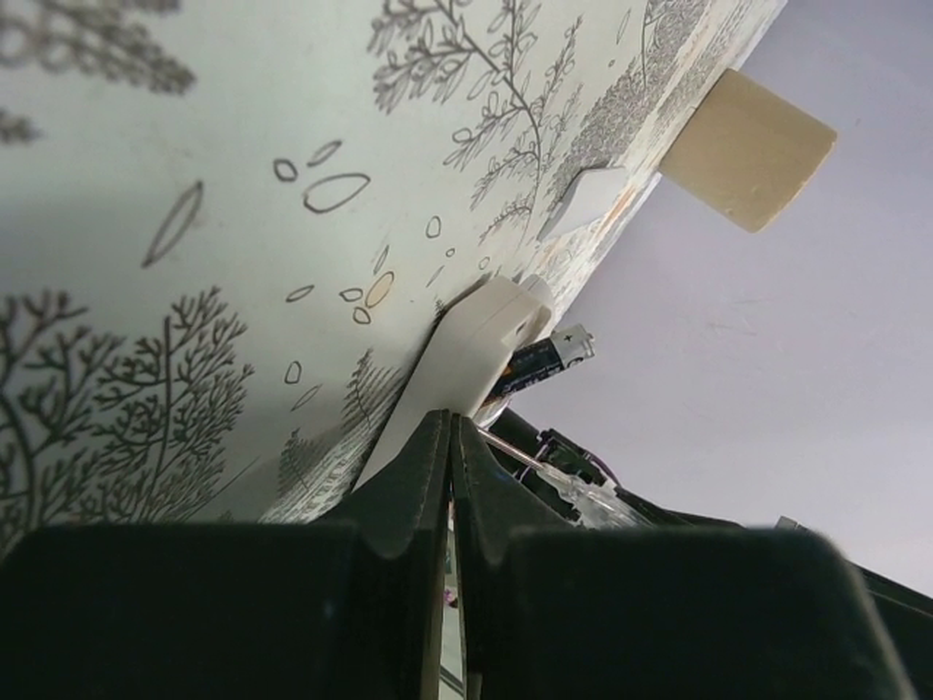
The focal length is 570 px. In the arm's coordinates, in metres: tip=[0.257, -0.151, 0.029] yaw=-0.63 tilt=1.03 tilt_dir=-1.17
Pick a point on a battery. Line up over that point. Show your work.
Battery: at (575, 350)
Spot straight below the gripper: (410, 396)
Error right in the picture ≈ 0.045 m
Error up in the picture ≈ -0.030 m (measured in the arm's xy plane; from this camera angle, the point appears above the landing spot)
Picture right, in the arm's axes = (cos(yaw), sin(yaw)) = (cos(-0.63), sin(-0.63)) = (0.808, -0.589)
Picture up, in the arm's axes = (-sin(yaw), cos(yaw)) = (0.589, 0.808)
Move = error right × picture right + error up × picture up = 0.045 × (0.808, -0.589) + (-0.030) × (0.589, 0.808) = (0.019, -0.051) m
New position = tip + move = (0.257, -0.151) + (0.019, -0.051) = (0.276, -0.202) m
Length of the move = √(0.019² + (-0.051)²) = 0.054 m
Lined up before the move (within 0.02 m)? 0.054 ≥ 0.02, so no
